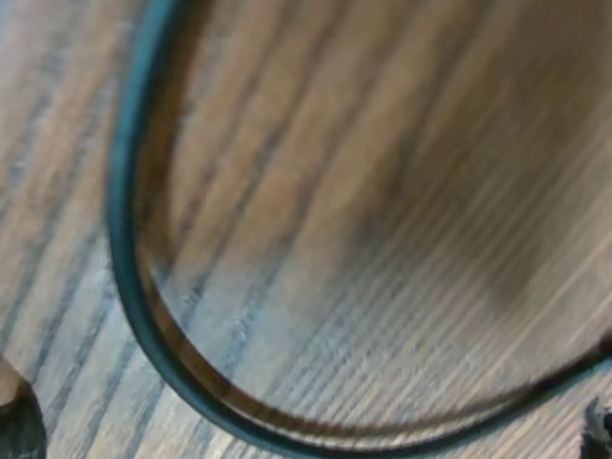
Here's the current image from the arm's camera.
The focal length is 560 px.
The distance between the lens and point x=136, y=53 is 7.2 centimetres.
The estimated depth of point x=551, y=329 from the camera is 12.1 centimetres.
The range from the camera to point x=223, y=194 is 8.5 centimetres.
